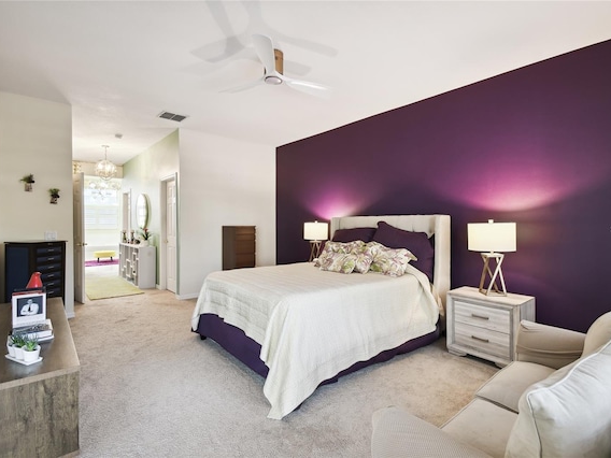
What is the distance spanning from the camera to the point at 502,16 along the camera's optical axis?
2.29 m

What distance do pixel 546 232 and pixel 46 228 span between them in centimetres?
560

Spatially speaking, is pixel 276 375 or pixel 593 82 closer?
pixel 276 375

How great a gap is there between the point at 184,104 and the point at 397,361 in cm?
380

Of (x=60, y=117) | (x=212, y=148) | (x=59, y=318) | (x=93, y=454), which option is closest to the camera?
(x=93, y=454)

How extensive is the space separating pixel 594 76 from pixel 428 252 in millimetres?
2005

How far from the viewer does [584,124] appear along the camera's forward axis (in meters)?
2.70

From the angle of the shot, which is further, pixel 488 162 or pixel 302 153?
pixel 302 153

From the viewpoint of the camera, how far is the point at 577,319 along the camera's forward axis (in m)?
2.74

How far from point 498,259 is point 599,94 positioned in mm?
1568

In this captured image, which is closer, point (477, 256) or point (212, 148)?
point (477, 256)

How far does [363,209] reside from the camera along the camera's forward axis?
14.9 feet

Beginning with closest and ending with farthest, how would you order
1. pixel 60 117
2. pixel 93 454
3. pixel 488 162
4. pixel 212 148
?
1. pixel 93 454
2. pixel 488 162
3. pixel 60 117
4. pixel 212 148

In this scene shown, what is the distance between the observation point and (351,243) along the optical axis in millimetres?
3736

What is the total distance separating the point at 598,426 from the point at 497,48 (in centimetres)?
294

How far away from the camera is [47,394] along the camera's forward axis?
1.57 metres

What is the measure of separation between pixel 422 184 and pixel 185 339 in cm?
322

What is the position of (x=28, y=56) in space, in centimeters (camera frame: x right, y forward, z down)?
(-251, 287, -157)

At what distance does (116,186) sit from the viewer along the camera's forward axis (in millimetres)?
10244

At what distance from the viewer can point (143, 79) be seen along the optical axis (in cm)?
329

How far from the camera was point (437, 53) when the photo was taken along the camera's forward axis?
2758 mm

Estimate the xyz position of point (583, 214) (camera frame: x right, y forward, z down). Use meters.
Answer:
(2.36, 2.70, -0.12)

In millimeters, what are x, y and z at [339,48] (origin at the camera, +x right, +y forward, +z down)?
(288, 2710, -1537)
